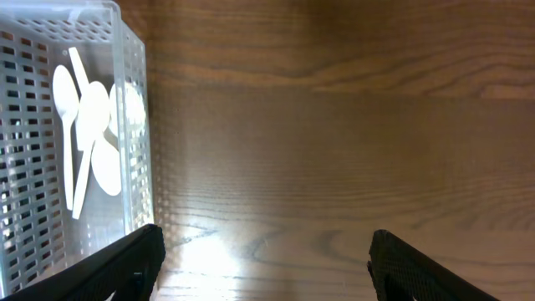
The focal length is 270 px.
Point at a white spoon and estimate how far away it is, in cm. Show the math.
Pixel: (94, 112)
Edges: (72, 214), (100, 83)
Size in the image = √((100 - 72)² + (214 - 83)²) = 134 px
True size ≈ 16.2 cm
Distance from the camera = focal length · true size / size in the image = 270 · 16.2 / 134 = 32.6 cm
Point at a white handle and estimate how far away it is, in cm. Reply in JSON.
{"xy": [86, 158], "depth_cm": 31.6}
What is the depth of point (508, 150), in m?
0.361
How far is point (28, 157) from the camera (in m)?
0.278
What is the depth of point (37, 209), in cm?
29.0
